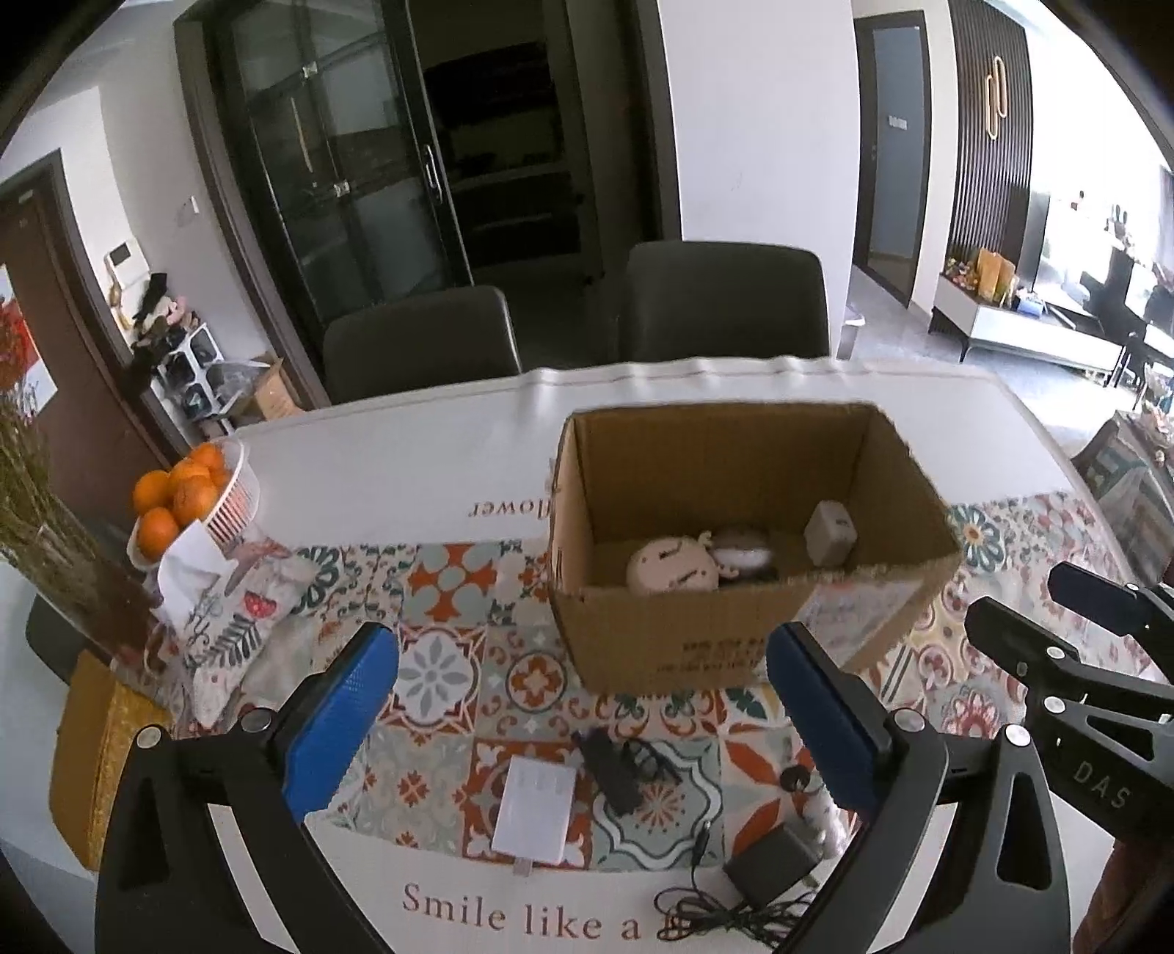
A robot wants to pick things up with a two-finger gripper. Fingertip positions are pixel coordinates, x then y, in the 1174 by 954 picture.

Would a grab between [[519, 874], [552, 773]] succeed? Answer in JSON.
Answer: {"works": false, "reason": "finger_hits_object"}

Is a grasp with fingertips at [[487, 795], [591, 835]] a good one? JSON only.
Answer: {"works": true}

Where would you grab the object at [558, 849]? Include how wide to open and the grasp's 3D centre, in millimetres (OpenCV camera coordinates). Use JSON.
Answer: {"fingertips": [[490, 809], [585, 829]], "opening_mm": 70, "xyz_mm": [-32, 227, 259]}

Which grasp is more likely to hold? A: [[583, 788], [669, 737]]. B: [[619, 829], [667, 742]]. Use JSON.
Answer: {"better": "B", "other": "blocked"}

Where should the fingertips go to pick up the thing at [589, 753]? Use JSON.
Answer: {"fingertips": [[586, 790], [679, 747]]}

